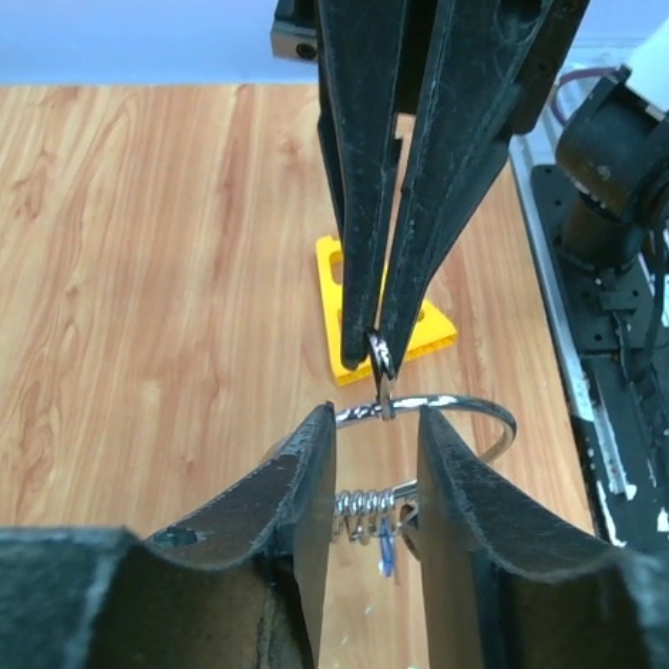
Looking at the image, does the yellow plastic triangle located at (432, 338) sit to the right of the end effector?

Yes.

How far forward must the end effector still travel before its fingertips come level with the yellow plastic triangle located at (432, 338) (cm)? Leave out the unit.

20.7

